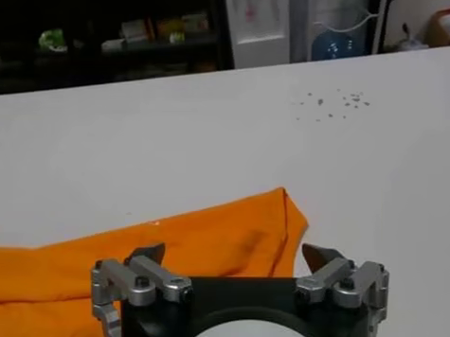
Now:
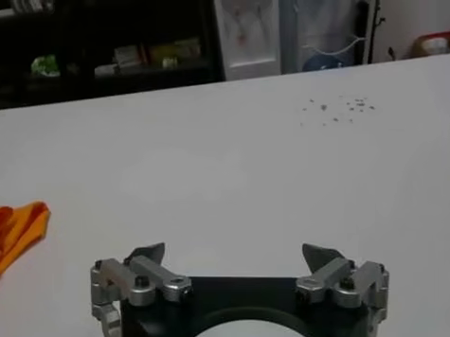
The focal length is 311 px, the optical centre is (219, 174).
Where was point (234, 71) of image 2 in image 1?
[242, 48]
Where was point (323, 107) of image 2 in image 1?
[320, 102]
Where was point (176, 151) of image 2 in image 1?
[178, 143]
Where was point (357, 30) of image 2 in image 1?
[371, 4]
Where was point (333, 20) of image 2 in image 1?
out of view
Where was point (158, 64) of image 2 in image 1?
[165, 40]
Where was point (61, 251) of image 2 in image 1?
[73, 237]
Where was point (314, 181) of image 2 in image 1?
[304, 178]
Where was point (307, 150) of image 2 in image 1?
[301, 147]
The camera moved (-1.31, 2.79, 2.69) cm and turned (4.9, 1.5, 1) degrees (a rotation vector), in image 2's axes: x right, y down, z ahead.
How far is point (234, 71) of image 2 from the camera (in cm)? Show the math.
In image 1: (242, 48)
Lens distortion: small
With the camera's turn undone = (242, 48) rotated by (-4.9, -1.5, -1) degrees = (231, 78)
Parallax in y = 78 − 71 = 7 px, too small to triangulate
Estimated depth ≈ 164.2 cm
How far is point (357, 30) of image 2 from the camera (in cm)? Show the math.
In image 1: (371, 4)
Lens distortion: small
With the camera's turn undone = (371, 4) rotated by (-4.9, -1.5, -1) degrees = (352, 36)
Parallax in y = 36 − 30 = 6 px, too small to triangulate
Estimated depth ≈ 170.5 cm
